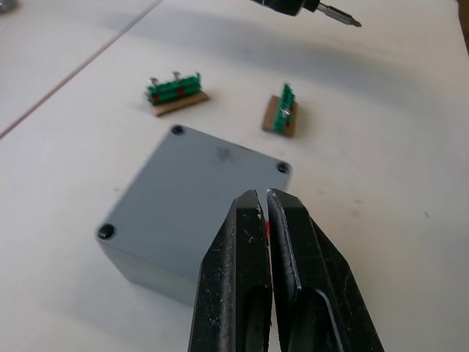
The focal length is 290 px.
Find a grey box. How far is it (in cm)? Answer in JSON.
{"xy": [165, 223], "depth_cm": 12.9}
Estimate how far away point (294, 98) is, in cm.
25.6
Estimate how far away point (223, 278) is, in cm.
6.2
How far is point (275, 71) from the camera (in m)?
0.296
